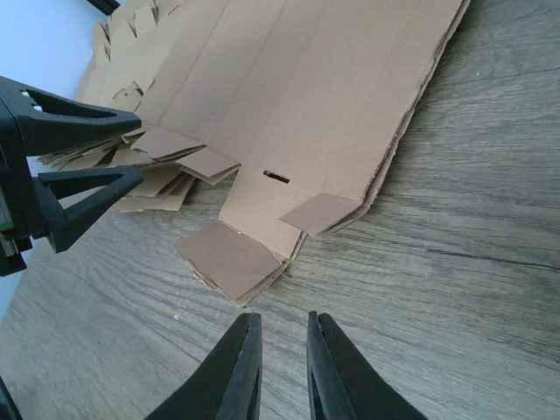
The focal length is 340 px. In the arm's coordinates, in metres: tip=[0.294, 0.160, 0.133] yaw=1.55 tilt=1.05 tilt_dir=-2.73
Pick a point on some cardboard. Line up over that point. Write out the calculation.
Cardboard: at (294, 95)
Spot straight below the gripper: (419, 357)
Gap right in the image ~ -0.064 m
Gap up in the image ~ 0.214 m
Image right, in the arm's axes = (cos(yaw), sin(yaw)) = (cos(1.55), sin(1.55)) = (0.021, 1.000)
Image up, in the arm's axes = (-sin(yaw), cos(yaw)) = (-1.000, 0.021)
Move = gap right * image right + gap up * image up = -0.064 * (0.021, 1.000) + 0.214 * (-1.000, 0.021) = (-0.215, -0.060) m
Goal = tip + move = (0.294, 0.160) + (-0.215, -0.060) = (0.079, 0.100) m
Distance to move = sqrt((-0.215)**2 + (-0.060)**2) = 0.223 m
Lined up before the move (within 0.02 m)? 0.223 >= 0.02, so no
